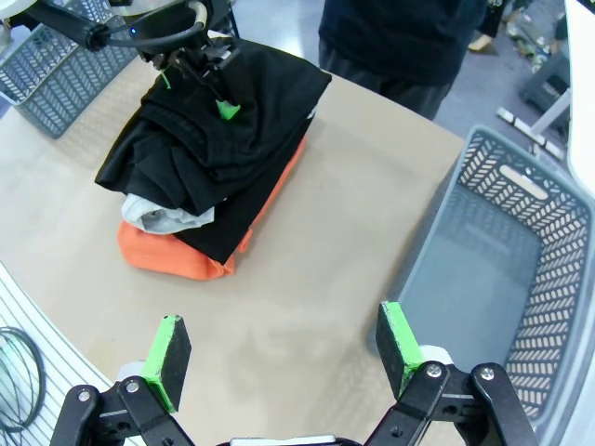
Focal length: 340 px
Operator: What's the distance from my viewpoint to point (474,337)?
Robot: 39.8cm
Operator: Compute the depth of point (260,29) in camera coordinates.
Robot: 180.1cm
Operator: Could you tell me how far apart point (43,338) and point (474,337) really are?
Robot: 62.2cm
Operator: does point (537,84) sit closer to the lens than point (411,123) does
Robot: no
